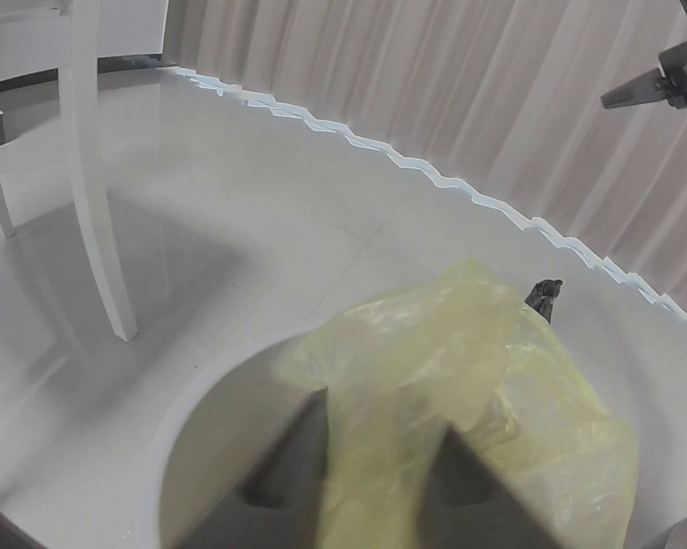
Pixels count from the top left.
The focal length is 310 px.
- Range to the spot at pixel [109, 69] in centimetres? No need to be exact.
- 121 cm
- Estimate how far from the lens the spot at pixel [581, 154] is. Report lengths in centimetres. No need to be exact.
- 91 cm
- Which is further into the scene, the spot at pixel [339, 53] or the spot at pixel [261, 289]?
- the spot at pixel [339, 53]
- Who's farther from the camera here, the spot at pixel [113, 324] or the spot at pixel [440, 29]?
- the spot at pixel [440, 29]
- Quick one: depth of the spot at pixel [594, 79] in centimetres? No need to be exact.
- 75 cm
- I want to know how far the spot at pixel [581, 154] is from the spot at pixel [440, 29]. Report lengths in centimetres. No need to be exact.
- 73 cm
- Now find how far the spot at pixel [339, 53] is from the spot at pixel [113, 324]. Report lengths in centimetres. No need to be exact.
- 127 cm
